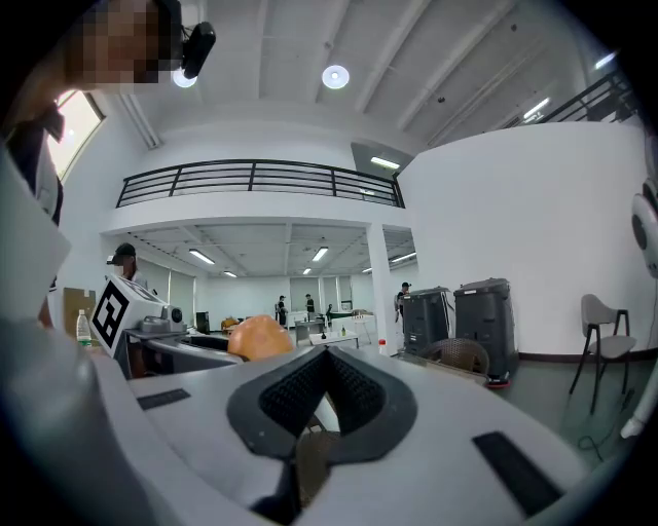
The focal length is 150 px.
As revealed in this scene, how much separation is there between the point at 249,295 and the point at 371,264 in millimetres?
4611

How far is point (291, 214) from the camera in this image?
2165 millimetres

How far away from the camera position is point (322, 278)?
5706 mm

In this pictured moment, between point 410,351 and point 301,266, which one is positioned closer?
point 410,351

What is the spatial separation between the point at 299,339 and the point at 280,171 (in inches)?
152.89

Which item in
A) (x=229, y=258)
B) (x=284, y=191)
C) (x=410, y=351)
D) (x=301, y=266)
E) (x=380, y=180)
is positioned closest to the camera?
(x=410, y=351)

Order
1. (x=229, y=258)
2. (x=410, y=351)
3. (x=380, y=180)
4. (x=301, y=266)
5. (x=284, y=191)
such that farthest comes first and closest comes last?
(x=301, y=266), (x=229, y=258), (x=380, y=180), (x=284, y=191), (x=410, y=351)

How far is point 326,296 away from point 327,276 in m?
0.725

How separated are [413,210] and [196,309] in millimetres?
7292

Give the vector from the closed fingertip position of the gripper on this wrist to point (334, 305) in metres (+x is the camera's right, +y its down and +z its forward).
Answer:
(0.226, 1.319, 5.612)

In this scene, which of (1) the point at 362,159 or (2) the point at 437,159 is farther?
(1) the point at 362,159

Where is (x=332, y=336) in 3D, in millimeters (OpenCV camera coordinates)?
(56, 987, 2168)

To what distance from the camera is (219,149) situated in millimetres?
2164

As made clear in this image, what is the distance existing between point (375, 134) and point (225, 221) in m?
4.223

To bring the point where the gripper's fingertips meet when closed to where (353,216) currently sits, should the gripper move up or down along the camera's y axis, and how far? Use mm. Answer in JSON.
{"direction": "up", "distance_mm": 924}

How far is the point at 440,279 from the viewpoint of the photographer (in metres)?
2.235

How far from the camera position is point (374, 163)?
4.681 m

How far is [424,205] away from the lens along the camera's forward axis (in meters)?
2.480

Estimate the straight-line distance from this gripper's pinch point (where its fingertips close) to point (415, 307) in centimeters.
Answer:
216.0

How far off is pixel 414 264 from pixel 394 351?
4207 millimetres

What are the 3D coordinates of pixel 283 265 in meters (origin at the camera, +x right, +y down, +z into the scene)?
(-1.555, -0.118, 5.183)

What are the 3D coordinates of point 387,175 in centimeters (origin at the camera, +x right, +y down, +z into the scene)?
(207.0, -334.3, 484.6)

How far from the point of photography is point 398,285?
6.286 meters

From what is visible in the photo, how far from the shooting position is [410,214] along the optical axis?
9.245 ft

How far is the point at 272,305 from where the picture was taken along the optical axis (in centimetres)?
543.6

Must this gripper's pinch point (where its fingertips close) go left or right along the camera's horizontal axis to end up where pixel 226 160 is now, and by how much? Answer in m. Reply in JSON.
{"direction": "left", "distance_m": 1.789}
